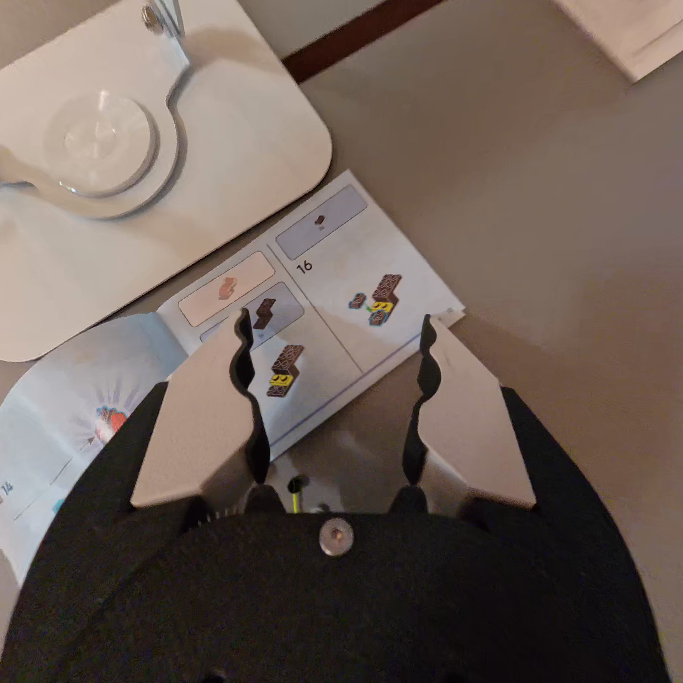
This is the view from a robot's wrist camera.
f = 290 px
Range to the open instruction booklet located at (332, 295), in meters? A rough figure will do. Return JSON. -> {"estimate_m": 0.16}
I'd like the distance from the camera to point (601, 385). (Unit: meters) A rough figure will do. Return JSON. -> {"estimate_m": 0.15}
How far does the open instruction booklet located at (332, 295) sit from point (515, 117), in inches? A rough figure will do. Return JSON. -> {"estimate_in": 6}
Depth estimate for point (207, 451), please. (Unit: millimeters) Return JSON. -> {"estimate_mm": 68}
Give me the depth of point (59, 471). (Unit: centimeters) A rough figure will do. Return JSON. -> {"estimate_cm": 13}
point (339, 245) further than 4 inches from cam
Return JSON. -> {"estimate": true}
